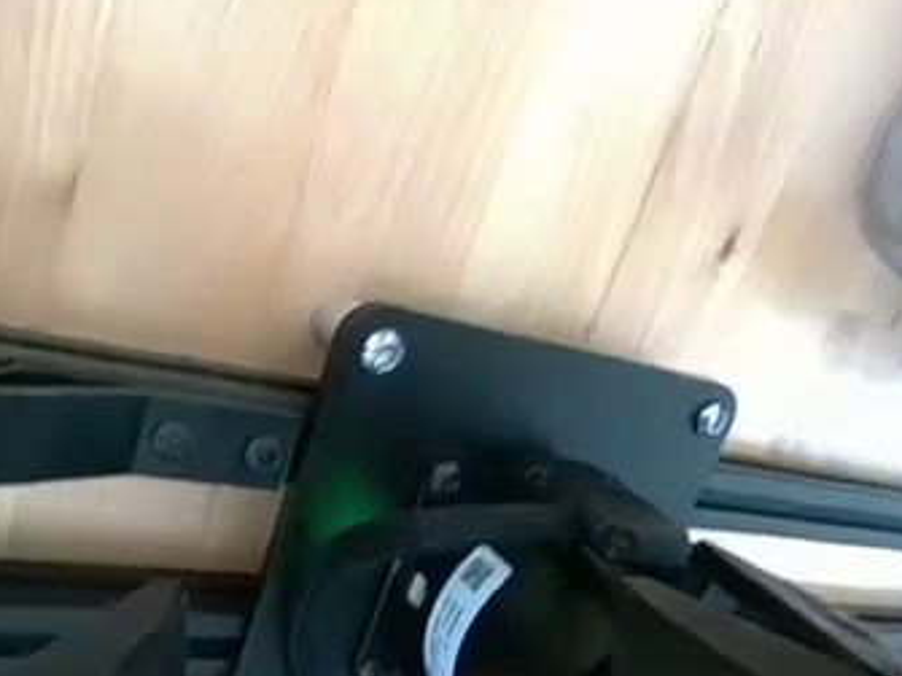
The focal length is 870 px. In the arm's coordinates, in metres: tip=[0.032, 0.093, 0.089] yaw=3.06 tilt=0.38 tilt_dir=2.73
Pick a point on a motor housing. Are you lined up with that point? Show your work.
Motor housing: at (472, 593)
Where the gripper would land: (231, 382)
Gap right in the image ≈ 0.043 m
Gap up in the image ≈ -0.042 m
Image right, in the arm's axes = (cos(yaw), sin(yaw)) = (cos(3.06), sin(3.06)) = (-0.997, 0.082)
Image up, in the arm's axes = (-sin(yaw), cos(yaw)) = (-0.082, -0.997)
Move = gap right × image right + gap up × image up = 0.043 × (-0.997, 0.082) + (-0.042) × (-0.082, -0.997) = (-0.039, 0.045) m
New position = tip + move = (0.032, 0.093) + (-0.039, 0.045) = (-0.007, 0.138) m
Distance to move = √((-0.039)² + 0.045²) = 0.060 m
Lined up (within 0.02 m)? 0.060 ≥ 0.02, so no
